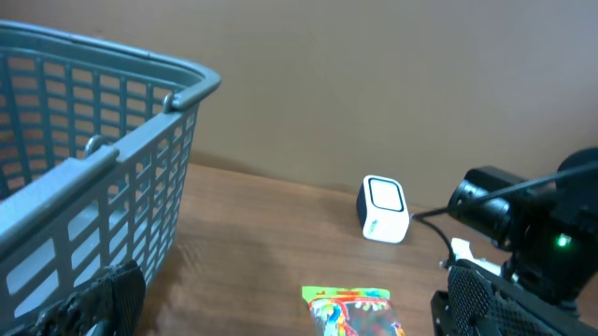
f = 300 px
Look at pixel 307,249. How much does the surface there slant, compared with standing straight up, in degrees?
About 90 deg
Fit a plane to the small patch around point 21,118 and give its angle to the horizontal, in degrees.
About 85 deg
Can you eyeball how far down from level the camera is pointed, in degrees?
About 27 deg
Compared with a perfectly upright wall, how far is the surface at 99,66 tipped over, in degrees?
About 9 deg
